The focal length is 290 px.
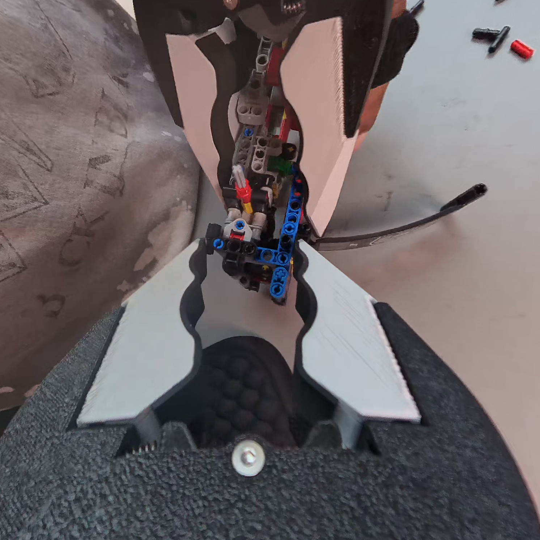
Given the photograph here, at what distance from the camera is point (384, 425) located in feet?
0.21

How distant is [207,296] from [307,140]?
0.616 feet

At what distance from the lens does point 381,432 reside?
6.1 centimetres

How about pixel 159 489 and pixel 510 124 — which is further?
pixel 510 124

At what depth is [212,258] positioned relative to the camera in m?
0.29

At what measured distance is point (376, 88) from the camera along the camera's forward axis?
141 mm

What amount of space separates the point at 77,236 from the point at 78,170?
50mm

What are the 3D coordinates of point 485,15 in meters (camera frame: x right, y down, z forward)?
(0.154, -0.184, 0.222)

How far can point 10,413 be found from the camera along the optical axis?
1.26m

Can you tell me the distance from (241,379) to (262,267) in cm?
11.0

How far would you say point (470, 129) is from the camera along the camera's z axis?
0.21 m

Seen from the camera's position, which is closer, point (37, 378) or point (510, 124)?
point (510, 124)

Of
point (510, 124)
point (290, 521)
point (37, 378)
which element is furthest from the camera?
point (37, 378)

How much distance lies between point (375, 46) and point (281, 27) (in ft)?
0.16

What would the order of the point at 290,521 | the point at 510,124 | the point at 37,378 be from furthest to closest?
the point at 37,378 → the point at 510,124 → the point at 290,521

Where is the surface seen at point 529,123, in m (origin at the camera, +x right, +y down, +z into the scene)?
(0.162, -0.093, 0.195)

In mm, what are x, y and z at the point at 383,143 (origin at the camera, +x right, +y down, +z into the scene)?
(87, -99, 235)

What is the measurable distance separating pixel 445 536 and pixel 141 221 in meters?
0.27

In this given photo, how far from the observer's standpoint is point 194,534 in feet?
0.14

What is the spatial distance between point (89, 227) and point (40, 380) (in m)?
0.15

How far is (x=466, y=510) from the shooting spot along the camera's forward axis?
2.00 inches

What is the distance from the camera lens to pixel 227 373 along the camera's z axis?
229mm
